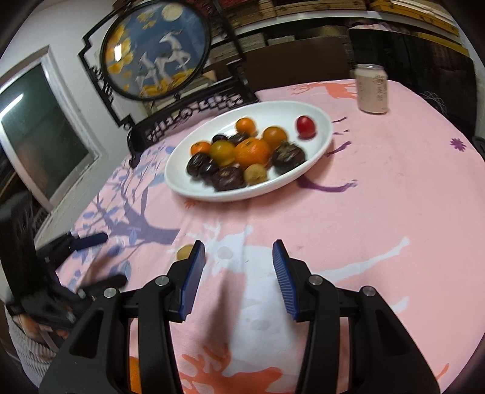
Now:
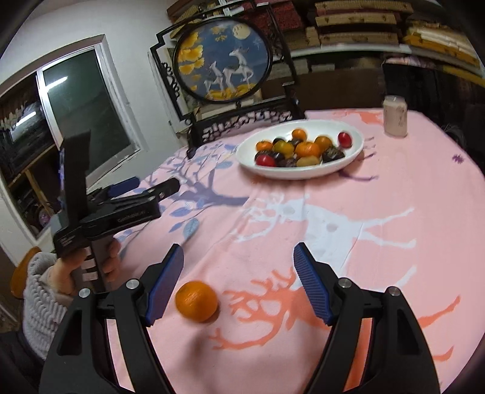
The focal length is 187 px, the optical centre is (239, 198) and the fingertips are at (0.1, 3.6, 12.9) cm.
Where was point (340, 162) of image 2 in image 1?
[297, 169]
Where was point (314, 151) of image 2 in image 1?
[259, 152]
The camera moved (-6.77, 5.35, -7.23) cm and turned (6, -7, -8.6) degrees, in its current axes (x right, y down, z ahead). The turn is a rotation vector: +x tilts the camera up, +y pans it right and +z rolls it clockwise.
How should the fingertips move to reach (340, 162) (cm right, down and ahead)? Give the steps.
Match in image 1: (297, 169)
Lens distortion: too large to triangulate
Depth ≈ 23.4 cm
Right of the camera ≈ 14.2 cm
Down from the camera ≈ -5.1 cm
Offset = (right, down, depth) − fingertips = (14.2, -5.1, 23.4) − (0.1, 3.6, 12.9) = (14.1, -8.7, 10.5) cm
Between the fingers? no
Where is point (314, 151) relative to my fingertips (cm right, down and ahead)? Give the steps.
Match in image 1: (259, 152)
Lens distortion: too large to triangulate
Depth ≈ 28.5 cm
Right of the camera ≈ 12.3 cm
Down from the camera ≈ -7.8 cm
Offset = (right, down, depth) − fingertips = (12.3, -7.8, 28.5) − (0.1, 3.6, 12.9) = (12.2, -11.4, 15.6) cm
Between the fingers? no
